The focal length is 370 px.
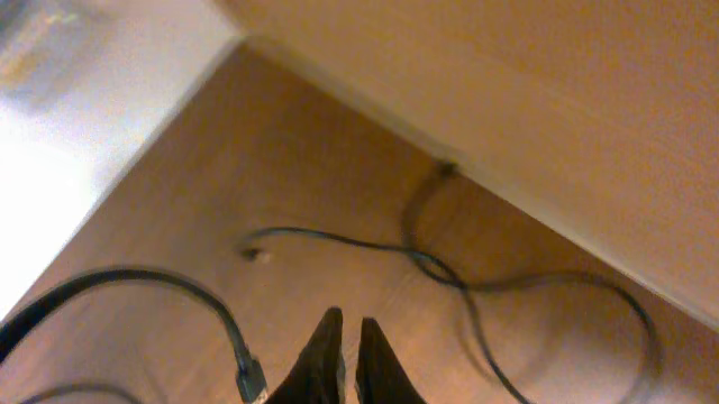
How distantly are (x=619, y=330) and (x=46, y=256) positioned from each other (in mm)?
688

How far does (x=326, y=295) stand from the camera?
0.388 metres

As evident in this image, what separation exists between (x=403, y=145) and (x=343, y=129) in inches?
3.10

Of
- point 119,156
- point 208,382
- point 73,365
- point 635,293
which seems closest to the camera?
point 635,293

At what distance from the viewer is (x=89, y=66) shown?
41.5cm

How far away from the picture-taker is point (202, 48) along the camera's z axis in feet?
1.675

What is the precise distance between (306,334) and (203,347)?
0.409ft

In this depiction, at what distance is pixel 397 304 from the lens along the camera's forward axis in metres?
0.366

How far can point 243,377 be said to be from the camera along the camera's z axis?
1.264ft

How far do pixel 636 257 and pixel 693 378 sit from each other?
10.3 cm

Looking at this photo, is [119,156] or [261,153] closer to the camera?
[261,153]

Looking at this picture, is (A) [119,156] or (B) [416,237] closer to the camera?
(B) [416,237]

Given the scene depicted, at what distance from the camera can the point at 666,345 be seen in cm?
29.8

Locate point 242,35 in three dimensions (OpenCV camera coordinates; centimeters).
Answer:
(-16.9, -24.5, 53.6)

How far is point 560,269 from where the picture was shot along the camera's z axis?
13.19 inches

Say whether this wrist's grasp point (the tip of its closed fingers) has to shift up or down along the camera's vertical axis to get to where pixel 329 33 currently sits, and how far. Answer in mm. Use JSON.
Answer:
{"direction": "up", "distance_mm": 196}

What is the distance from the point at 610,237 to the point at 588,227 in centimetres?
1.8

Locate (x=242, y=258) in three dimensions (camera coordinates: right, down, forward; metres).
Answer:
(-0.134, 0.068, 0.429)

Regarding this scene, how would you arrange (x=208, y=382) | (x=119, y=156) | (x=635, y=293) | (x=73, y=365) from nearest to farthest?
(x=635, y=293)
(x=208, y=382)
(x=73, y=365)
(x=119, y=156)

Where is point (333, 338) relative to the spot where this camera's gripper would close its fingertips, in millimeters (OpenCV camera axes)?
(-5, -5, -17)

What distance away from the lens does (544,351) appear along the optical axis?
32.0 centimetres

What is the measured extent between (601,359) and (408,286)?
0.573 ft

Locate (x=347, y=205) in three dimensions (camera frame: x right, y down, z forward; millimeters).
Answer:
(-10, 5, 412)

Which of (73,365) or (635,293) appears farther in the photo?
(73,365)

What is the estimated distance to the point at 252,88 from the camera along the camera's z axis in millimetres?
503

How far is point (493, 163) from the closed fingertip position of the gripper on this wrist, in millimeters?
279

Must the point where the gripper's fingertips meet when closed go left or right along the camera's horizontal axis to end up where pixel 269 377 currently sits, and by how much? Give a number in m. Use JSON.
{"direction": "left", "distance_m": 0.091}
